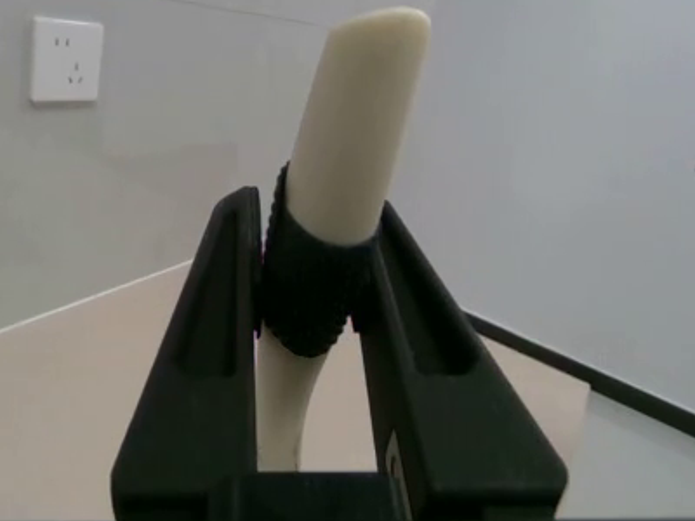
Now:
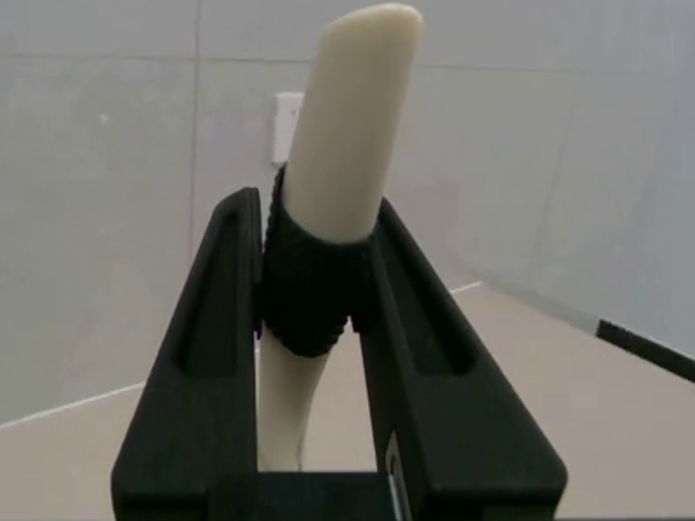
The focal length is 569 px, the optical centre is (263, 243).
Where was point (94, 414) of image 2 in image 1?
out of view
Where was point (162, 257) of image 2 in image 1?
out of view
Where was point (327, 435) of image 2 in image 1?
[109, 410]
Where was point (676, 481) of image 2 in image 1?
hidden
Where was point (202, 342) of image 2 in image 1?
on the gripper
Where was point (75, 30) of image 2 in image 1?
out of view
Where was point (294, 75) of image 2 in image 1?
out of view
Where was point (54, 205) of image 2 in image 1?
out of view
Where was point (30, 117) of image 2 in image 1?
out of view
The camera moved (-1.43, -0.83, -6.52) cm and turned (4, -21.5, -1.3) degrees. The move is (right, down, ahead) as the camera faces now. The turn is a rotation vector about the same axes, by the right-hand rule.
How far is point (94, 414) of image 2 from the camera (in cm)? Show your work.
Match in image 1: out of view, so can't triangulate
Depth by eye ≈ 66.9 cm
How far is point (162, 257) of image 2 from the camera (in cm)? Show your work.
Match in image 1: out of view, so can't triangulate
Depth by eye ≈ 66.7 cm
